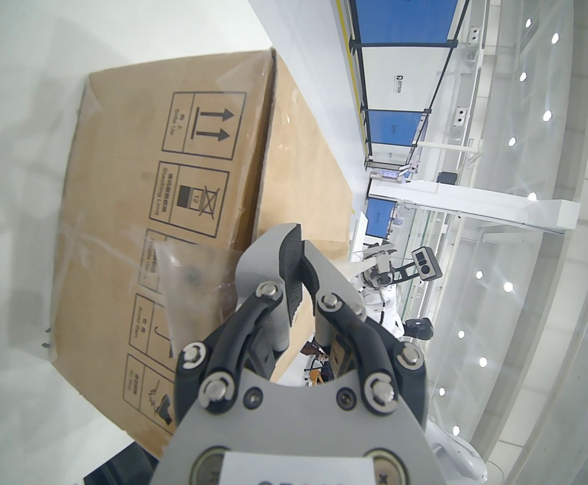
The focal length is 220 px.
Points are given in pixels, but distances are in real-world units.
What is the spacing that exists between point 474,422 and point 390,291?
295.57 inches

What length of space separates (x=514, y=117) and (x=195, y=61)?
7.390m

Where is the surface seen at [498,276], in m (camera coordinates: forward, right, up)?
(5.331, 5.273, -0.894)

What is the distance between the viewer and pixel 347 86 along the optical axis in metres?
2.735

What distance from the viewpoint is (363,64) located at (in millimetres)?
2682

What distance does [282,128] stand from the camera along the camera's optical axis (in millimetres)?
117

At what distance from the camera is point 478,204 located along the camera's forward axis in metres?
5.105

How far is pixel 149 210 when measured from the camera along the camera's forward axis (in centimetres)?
12.4

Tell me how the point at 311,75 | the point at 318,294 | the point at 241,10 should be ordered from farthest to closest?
the point at 311,75
the point at 241,10
the point at 318,294

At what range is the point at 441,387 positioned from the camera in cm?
575.9

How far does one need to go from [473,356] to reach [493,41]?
7.531 metres

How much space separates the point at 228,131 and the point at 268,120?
2.0cm

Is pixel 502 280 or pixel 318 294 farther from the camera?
pixel 502 280

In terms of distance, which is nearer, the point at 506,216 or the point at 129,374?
the point at 129,374

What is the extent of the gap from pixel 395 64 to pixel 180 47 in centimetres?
332.8

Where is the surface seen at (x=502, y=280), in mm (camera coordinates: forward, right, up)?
(5206, 5291, -983)

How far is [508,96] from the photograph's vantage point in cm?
450.9

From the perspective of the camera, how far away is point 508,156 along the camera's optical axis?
477.0 cm

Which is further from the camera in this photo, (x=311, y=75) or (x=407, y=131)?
(x=407, y=131)

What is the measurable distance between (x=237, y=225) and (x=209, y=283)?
32mm

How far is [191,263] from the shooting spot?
0.113 m

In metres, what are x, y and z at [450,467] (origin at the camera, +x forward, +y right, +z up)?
(0.471, 0.379, -0.552)

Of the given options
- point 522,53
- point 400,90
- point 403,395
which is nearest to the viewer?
point 403,395
